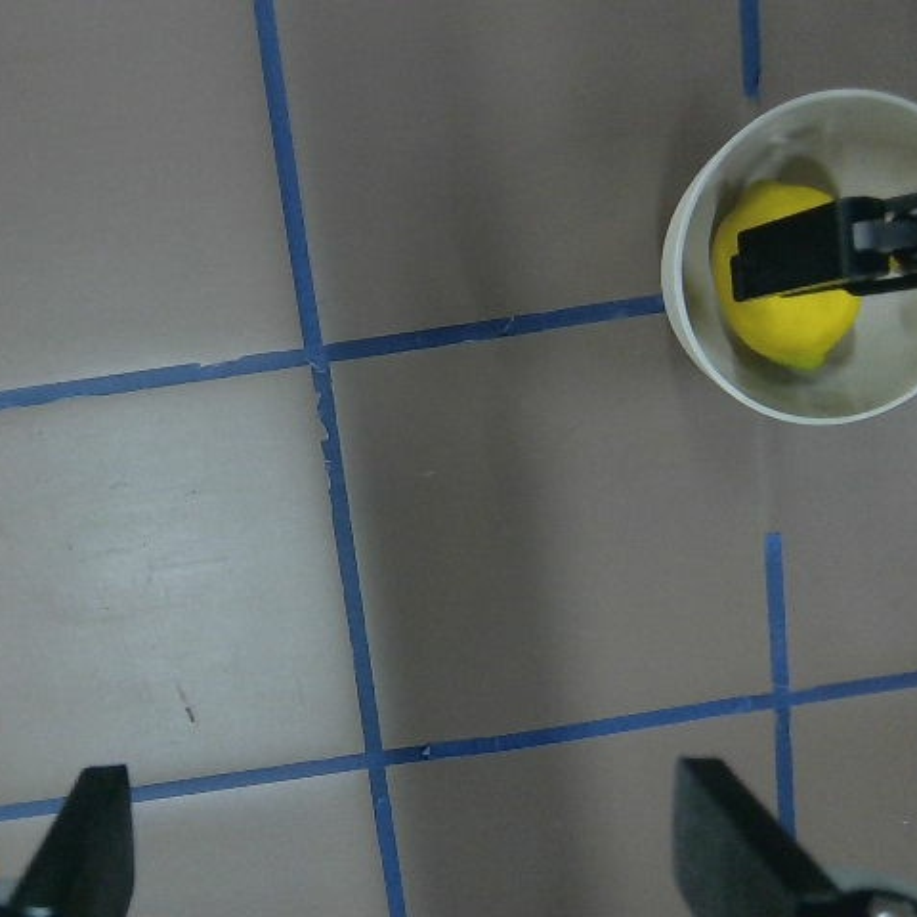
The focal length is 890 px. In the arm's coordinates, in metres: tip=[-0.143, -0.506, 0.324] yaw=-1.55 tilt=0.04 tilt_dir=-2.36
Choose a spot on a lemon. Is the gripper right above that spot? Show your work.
Lemon: at (788, 329)
Where the gripper would land: (338, 482)
Offset right in the image ≈ 0.215 m
Offset up in the image ≈ 0.077 m
Image right, in the arm's axes = (cos(yaw), sin(yaw)) = (cos(-1.55), sin(-1.55)) = (0.021, -1.000)
Image up, in the arm's axes = (-sin(yaw), cos(yaw)) = (1.000, 0.021)
Move = offset right × image right + offset up × image up = 0.215 × (0.021, -1.000) + 0.077 × (1.000, 0.021) = (0.082, -0.213) m
Goal = tip + move = (-0.143, -0.506) + (0.082, -0.213) = (-0.061, -0.719) m
Length of the move = √(0.082² + (-0.213)²) = 0.228 m
Lined up (within 0.02 m)? 0.228 ≥ 0.02, so no
